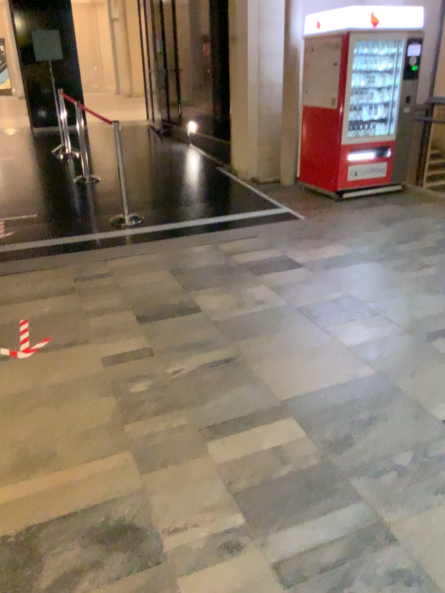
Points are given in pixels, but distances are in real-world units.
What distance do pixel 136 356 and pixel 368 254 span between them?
95.4 inches

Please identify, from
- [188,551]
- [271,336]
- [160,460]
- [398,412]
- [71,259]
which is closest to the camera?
[188,551]

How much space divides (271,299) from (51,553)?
2236mm

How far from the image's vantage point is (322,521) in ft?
5.84

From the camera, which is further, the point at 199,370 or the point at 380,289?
the point at 380,289

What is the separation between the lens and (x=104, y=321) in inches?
129

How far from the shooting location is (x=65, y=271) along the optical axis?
4.11 m

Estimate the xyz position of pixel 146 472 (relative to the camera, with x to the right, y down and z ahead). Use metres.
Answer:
(-0.31, 0.76, 2.03)

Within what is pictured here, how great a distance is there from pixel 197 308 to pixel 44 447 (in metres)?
1.50

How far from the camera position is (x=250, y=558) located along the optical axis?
166 cm

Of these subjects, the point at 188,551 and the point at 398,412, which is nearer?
the point at 188,551

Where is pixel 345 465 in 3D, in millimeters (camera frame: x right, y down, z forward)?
(516, 733, 2043)

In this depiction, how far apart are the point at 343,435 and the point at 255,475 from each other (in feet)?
1.54

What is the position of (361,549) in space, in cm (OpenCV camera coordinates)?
(48, 88, 167)

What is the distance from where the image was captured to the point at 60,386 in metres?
2.61

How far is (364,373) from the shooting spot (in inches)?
105

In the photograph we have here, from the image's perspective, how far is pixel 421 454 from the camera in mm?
2061

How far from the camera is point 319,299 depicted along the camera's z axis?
350 cm

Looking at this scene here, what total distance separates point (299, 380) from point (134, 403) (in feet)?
2.85

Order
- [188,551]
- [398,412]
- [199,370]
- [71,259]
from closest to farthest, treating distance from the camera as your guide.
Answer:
[188,551] → [398,412] → [199,370] → [71,259]

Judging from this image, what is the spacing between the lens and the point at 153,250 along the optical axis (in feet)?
14.9

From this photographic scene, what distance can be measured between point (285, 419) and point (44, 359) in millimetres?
1460

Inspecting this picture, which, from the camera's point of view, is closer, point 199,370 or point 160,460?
point 160,460
